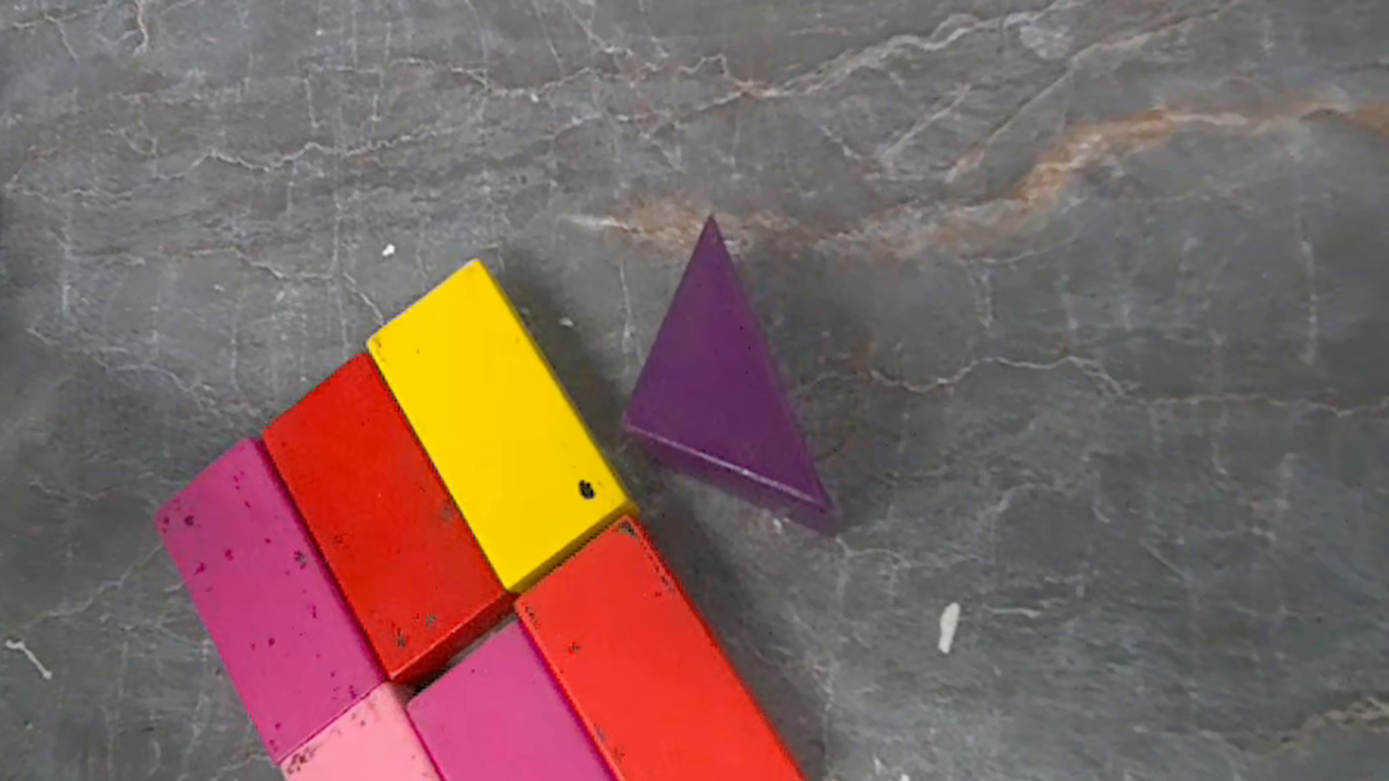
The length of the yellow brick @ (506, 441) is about 6.0 centimeters.
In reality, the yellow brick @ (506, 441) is 3.0 centimeters wide.
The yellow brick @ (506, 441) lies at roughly 23.5 centimeters from the camera.
